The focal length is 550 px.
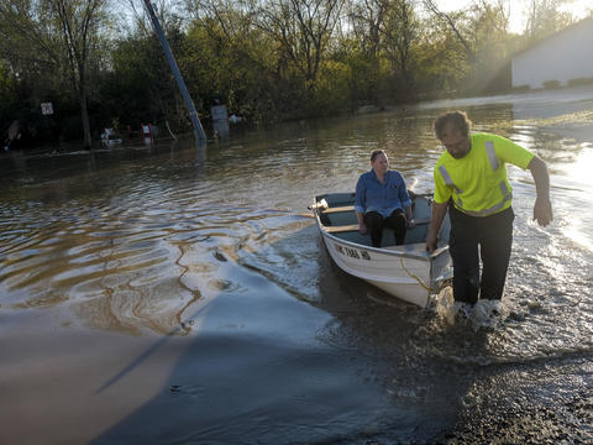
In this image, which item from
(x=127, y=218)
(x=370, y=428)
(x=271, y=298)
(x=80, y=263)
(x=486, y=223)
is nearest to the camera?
(x=370, y=428)

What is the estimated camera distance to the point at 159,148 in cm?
2998

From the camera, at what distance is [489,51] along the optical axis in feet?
191

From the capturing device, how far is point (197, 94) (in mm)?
42320

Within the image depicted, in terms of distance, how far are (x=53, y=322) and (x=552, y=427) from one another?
5.17 m

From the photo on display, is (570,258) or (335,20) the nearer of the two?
(570,258)

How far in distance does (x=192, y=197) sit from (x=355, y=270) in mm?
8351

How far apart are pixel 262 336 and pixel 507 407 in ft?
8.07

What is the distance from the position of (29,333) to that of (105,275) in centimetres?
191

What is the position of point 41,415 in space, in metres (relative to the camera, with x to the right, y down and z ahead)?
(-2.04, 1.55, 4.36)

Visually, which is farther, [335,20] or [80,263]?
[335,20]

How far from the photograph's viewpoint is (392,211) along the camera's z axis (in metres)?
7.25

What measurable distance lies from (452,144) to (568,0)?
73.4 meters

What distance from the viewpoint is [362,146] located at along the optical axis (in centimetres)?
2200

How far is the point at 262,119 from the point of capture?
44.3m

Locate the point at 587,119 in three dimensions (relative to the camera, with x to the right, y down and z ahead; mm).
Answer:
(11519, -4087, 21921)

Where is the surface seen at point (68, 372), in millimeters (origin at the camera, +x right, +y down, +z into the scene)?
(-2117, 1393, 5061)

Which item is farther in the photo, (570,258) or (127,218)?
(127,218)

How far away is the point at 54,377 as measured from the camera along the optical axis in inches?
196

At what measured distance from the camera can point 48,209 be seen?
13668 millimetres

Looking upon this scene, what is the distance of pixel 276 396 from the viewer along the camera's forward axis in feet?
14.8

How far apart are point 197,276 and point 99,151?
26.9 meters

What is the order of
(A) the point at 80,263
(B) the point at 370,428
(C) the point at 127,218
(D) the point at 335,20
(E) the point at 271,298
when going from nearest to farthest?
(B) the point at 370,428 < (E) the point at 271,298 < (A) the point at 80,263 < (C) the point at 127,218 < (D) the point at 335,20
